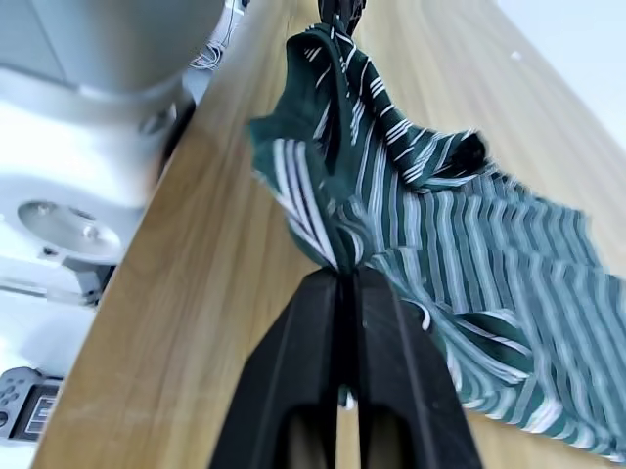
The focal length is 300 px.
Prompt: How much distance separates the camera from the surface at (44,54)? Use inches.
Response: ~5 inches

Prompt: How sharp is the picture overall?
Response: Somewhat soft and blurry.

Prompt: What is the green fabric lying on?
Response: The green fabric is lying on a light wooden table.

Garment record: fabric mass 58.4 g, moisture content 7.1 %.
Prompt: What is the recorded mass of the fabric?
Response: The recorded mass of the fabric is 58.4 g.

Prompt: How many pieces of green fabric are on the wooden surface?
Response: There is one piece of green fabric on the wooden surface.

